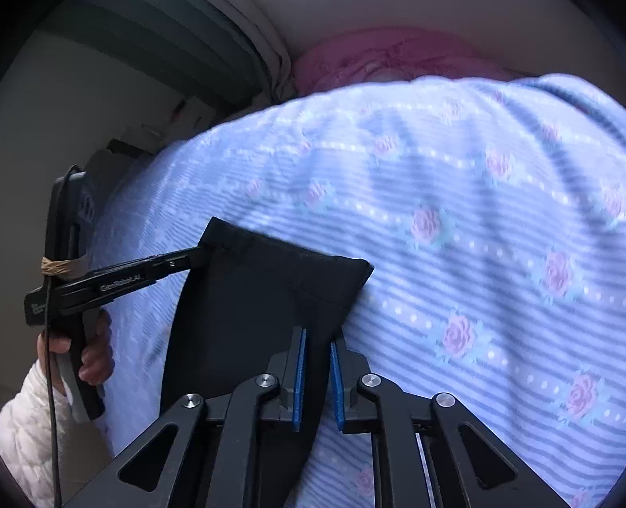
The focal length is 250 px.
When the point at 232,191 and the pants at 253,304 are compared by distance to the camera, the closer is the pants at 253,304.
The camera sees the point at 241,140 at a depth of 305 millimeters.
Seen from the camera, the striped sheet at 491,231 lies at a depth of 117 millimeters.
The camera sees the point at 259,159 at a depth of 264 millimeters.
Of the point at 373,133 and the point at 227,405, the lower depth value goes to the point at 227,405.
